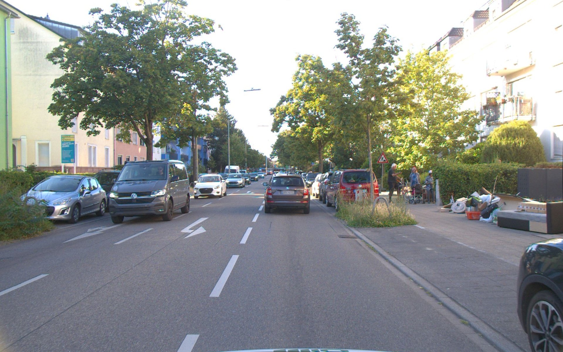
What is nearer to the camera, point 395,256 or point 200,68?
point 395,256

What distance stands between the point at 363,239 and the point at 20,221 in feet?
28.1

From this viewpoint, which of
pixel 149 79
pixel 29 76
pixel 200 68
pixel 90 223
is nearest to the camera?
pixel 90 223

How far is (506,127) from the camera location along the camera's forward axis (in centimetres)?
2524

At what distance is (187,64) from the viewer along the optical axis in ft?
77.0

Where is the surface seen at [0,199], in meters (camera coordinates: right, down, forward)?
(-7.24, 0.62, 11.99)

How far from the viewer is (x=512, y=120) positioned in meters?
26.7

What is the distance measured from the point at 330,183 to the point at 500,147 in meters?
9.94

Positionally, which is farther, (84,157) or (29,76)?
(84,157)

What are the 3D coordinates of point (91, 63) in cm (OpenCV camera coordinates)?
(-962, -516, 2347)

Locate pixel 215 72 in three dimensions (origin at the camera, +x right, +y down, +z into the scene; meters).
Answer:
(-3.91, -5.34, 26.28)

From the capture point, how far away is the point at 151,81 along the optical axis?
2246 centimetres

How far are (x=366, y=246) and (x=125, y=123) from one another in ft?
76.1

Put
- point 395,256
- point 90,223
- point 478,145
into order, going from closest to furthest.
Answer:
1. point 395,256
2. point 90,223
3. point 478,145

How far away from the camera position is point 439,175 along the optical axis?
20.4m

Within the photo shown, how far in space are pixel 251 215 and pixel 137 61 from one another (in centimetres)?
958

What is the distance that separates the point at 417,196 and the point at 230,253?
1469 centimetres

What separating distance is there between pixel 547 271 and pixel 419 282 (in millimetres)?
3395

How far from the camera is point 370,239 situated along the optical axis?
11.2m

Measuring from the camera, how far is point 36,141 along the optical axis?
41132mm

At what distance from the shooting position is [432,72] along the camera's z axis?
28.6 m

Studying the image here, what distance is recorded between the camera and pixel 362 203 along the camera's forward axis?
14.4 m

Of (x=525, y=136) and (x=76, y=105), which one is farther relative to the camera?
(x=525, y=136)
